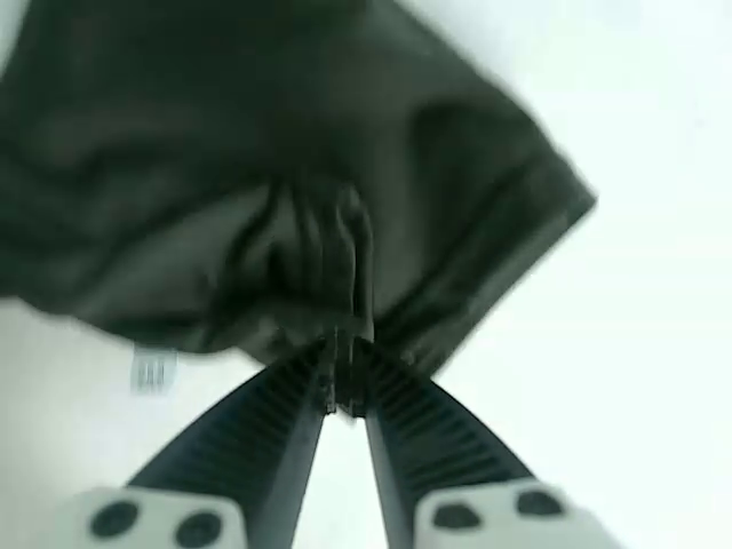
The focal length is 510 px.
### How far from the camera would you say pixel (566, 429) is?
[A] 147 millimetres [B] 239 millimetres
[B]

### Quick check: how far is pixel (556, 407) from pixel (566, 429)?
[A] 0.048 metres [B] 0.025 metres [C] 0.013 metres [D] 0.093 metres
[C]

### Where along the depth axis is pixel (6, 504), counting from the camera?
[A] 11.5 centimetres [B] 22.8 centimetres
[B]

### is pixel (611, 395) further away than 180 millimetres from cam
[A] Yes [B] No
[A]

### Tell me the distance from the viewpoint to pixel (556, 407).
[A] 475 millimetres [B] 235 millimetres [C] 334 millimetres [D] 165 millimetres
[B]

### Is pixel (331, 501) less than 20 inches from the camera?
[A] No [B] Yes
[B]

